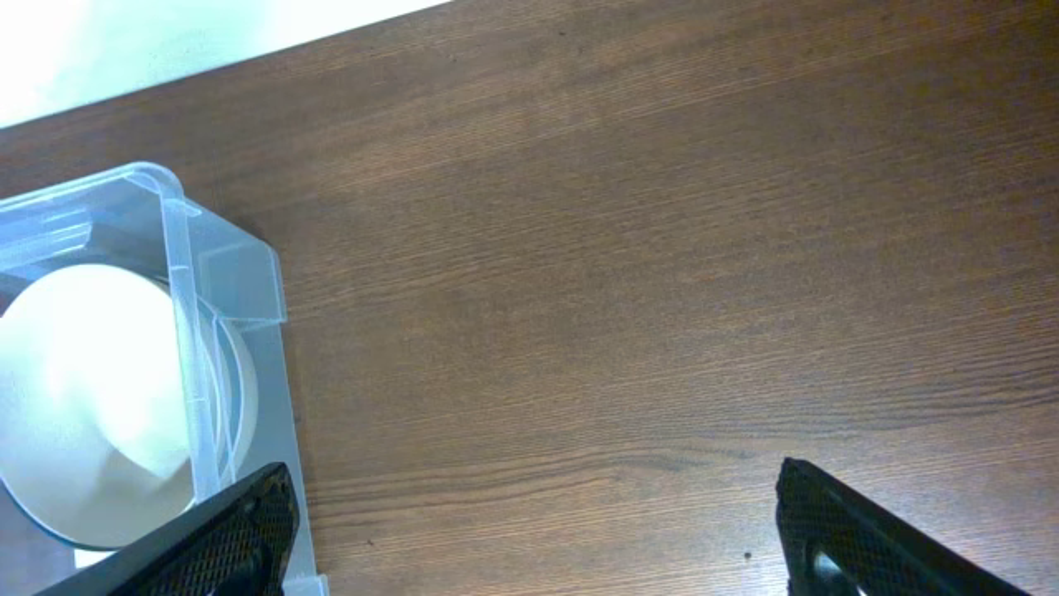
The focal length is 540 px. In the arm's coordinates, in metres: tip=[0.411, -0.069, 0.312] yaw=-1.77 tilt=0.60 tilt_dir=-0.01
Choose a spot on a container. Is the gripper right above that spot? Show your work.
Container: pixel (116, 217)
Where the gripper would land: (579, 407)
Gap right in the picture ≈ -0.319 m
Gap up in the picture ≈ 0.130 m
Picture right, in the arm's axes = (cos(yaw), sin(yaw)) = (cos(-1.77), sin(-1.77)) = (-0.198, -0.980)
Picture up, in the arm's axes = (-sin(yaw), cos(yaw)) = (0.980, -0.198)
Move = gap right · picture right + gap up · picture up = -0.319 · (-0.198, -0.980) + 0.130 · (0.980, -0.198) = (0.191, 0.287) m
Target = tip + move = (0.411, -0.069) + (0.191, 0.287) = (0.602, 0.218) m
Length of the move = √(0.191² + 0.287²) = 0.345 m
Lined up (within 0.02 m)? 0.345 ≥ 0.02, so no
